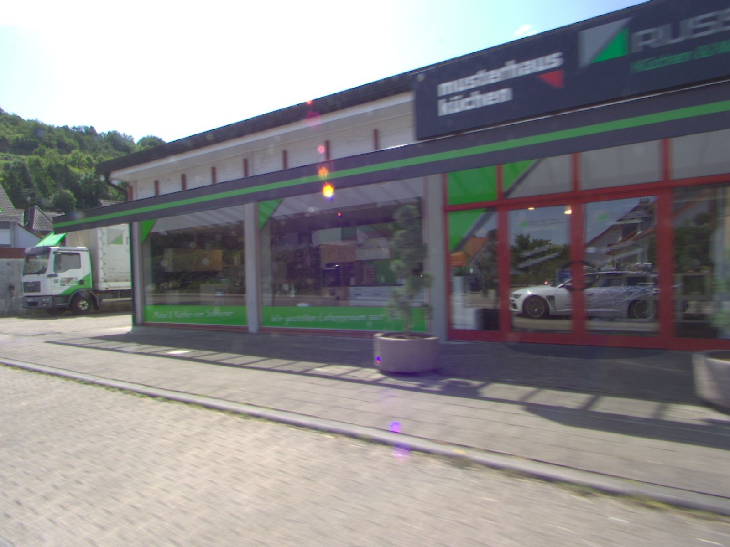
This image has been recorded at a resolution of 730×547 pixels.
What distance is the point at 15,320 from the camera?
1424cm

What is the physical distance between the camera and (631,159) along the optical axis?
6.46 meters

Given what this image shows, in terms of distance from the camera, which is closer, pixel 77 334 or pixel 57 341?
pixel 57 341

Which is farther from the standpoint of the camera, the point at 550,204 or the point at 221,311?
the point at 221,311

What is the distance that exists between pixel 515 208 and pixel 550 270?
6.56 meters

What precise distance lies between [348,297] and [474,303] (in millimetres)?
3329

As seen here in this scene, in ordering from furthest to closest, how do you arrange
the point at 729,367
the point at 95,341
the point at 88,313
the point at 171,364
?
1. the point at 88,313
2. the point at 95,341
3. the point at 171,364
4. the point at 729,367

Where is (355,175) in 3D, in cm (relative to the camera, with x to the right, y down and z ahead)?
(-14, -133, 635)

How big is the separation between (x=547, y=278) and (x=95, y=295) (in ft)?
54.2

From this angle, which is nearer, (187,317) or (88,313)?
(187,317)

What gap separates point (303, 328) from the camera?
9.54m

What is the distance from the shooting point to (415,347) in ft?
18.1

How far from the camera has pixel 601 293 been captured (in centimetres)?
1066

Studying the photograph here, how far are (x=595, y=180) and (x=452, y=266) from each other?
8.17 ft

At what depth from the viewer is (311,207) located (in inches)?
370

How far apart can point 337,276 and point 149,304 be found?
5571mm

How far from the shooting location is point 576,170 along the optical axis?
6.82 meters

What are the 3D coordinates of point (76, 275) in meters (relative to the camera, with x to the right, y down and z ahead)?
(-10.90, 0.05, 16.68)

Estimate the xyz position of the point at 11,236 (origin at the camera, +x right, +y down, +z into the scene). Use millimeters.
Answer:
(-37341, -3758, 46441)

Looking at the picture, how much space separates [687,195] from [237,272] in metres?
12.5

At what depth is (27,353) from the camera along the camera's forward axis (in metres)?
7.59

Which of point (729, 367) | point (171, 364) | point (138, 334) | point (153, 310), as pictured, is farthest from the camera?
point (153, 310)

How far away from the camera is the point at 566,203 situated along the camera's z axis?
6.89 m
